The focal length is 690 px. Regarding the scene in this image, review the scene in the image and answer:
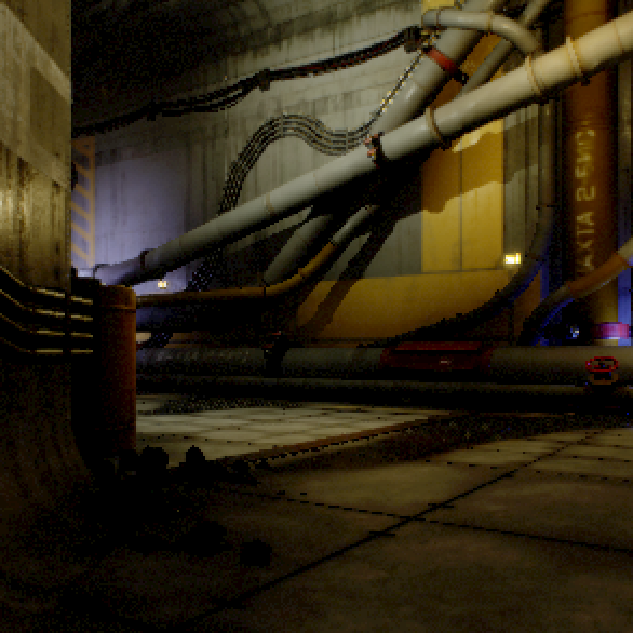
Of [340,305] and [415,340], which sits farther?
[340,305]

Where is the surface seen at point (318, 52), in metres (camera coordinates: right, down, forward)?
(0.02, -4.65, 12.51)

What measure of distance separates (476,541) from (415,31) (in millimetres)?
10301

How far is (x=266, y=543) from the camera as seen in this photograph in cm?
262

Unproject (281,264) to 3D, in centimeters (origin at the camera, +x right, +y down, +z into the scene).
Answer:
(-60, -87, 1185)

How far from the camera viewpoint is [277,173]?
12.9 meters

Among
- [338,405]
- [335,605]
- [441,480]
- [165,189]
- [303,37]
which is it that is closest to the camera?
[335,605]

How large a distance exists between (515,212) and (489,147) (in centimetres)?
110

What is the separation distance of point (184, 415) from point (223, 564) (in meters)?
5.52

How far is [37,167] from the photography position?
296cm

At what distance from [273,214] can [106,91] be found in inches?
261

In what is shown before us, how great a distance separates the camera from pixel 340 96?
12.2 meters

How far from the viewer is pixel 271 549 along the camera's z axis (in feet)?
7.86

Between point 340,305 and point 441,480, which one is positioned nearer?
point 441,480

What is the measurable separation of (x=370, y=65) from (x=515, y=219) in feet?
12.3

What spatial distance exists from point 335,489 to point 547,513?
3.55 ft

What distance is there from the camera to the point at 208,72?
45.7ft

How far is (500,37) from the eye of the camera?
35.1ft

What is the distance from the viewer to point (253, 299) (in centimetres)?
1175

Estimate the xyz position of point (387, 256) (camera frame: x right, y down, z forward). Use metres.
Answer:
(1.17, -0.99, 11.58)

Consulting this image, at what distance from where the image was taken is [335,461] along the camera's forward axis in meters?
4.59

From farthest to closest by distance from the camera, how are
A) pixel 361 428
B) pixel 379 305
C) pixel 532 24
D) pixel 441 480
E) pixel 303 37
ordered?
pixel 303 37 → pixel 379 305 → pixel 532 24 → pixel 361 428 → pixel 441 480
